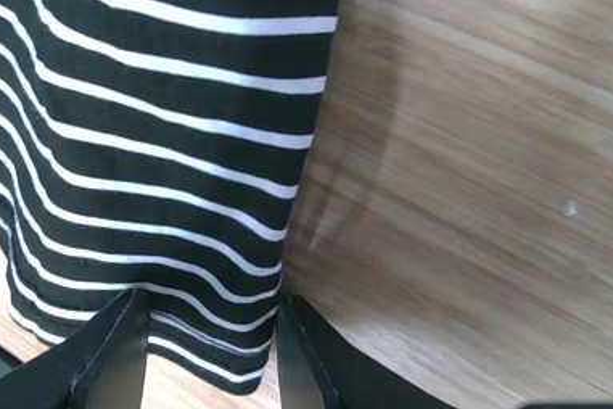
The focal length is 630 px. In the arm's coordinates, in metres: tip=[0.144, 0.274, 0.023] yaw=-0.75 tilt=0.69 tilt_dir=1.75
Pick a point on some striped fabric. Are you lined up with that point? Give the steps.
Striped fabric: at (76, 36)
Spot straight below the gripper: (207, 305)
Offset right in the image: about -0.015 m
Offset up in the image: about 0.064 m
Image right, in the arm's axes = (cos(yaw), sin(yaw)) = (cos(-0.75), sin(-0.75)) = (0.732, -0.682)
Image up, in the arm's axes = (-sin(yaw), cos(yaw)) = (0.682, 0.732)
Move = offset right * image right + offset up * image up = -0.015 * (0.732, -0.682) + 0.064 * (0.682, 0.732) = (0.033, 0.057) m
Goal = tip + move = (0.144, 0.274) + (0.033, 0.057) = (0.177, 0.331) m
Length of the move = sqrt(0.033^2 + 0.057^2) = 0.066 m
Lined up (within 0.02 m)? 0.066 >= 0.02, so no
